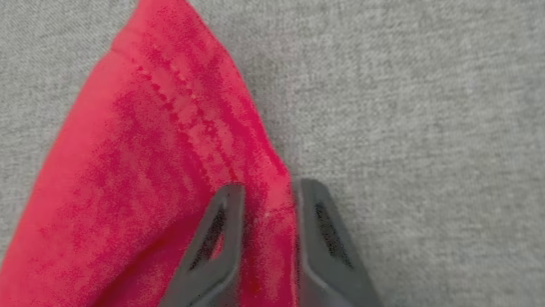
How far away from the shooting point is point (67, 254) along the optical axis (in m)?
0.094

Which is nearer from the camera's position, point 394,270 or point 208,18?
point 394,270

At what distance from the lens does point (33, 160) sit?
13.6 cm

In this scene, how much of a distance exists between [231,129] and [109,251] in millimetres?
36

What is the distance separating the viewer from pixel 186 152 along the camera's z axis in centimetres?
10.7

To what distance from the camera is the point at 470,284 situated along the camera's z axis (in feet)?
0.286

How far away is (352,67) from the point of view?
0.108 m

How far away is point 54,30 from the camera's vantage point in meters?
0.150

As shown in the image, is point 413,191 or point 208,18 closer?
point 413,191

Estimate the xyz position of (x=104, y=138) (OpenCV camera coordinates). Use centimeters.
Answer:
(-3.5, -0.3, 10.0)

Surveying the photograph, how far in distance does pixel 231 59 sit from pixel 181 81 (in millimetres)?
13

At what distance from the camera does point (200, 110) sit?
0.351 feet

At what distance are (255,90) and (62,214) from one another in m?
0.050

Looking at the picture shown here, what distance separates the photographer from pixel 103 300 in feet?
0.326

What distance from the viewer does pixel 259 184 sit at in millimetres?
105

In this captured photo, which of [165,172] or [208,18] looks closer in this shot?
[165,172]

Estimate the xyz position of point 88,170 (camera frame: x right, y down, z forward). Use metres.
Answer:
(-0.037, 0.003, 0.098)

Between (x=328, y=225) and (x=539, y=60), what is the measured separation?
0.169 feet

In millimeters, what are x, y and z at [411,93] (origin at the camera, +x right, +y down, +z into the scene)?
(29, -12, 101)

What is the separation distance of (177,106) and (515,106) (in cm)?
6.8
